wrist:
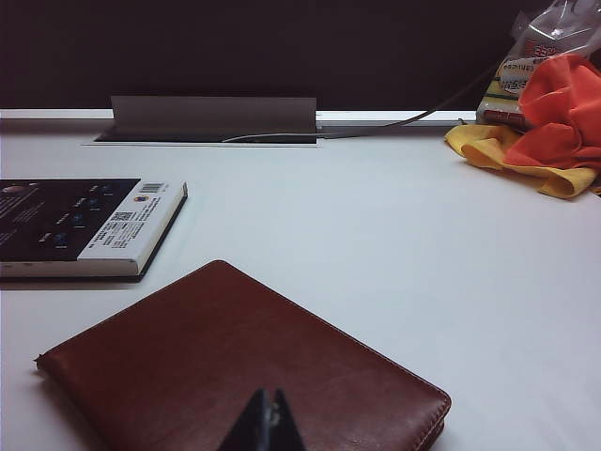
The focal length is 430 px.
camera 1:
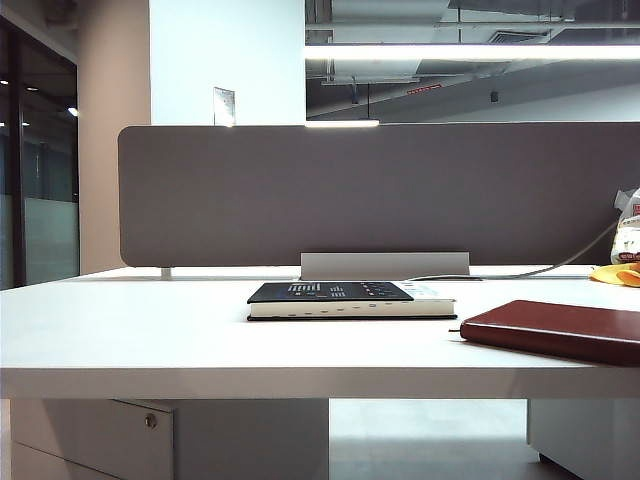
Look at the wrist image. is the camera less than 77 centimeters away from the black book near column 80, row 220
Yep
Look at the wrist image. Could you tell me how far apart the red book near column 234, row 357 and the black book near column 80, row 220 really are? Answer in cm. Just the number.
25.8
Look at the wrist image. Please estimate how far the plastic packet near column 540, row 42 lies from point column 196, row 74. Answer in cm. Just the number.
57.4
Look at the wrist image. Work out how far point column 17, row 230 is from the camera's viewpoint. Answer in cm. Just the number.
41.7
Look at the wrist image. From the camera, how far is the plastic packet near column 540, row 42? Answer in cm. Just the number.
68.1
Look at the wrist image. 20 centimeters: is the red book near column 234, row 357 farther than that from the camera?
Yep
